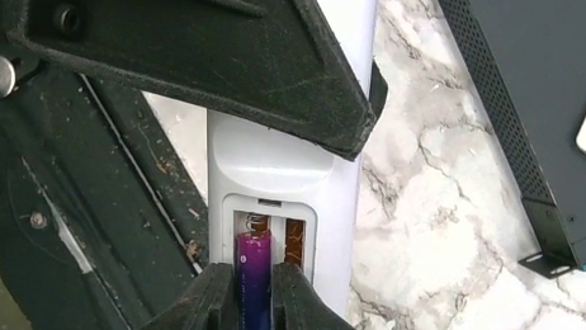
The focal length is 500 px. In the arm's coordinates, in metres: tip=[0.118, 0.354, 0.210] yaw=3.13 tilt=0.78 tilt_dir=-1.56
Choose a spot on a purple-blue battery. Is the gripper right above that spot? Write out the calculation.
Purple-blue battery: pixel (254, 246)
Where the gripper would land: (253, 274)
Gap right in the picture ≈ 0.001 m
Gap up in the picture ≈ 0.009 m
Picture right, in the arm's axes = (cos(yaw), sin(yaw)) = (cos(3.13), sin(3.13)) = (-1.000, 0.012)
Picture up, in the arm's axes = (-sin(yaw), cos(yaw)) = (-0.012, -1.000)
Move = gap right · picture right + gap up · picture up = 0.001 · (-1.000, 0.012) + 0.009 · (-0.012, -1.000) = (-0.001, -0.009) m
New position = tip + move = (0.118, 0.354) + (-0.001, -0.009) = (0.117, 0.345) m
Length of the move = √((-0.001)² + (-0.009)²) = 0.009 m
Lined up (within 0.02 m)? 0.009 < 0.02, so yes
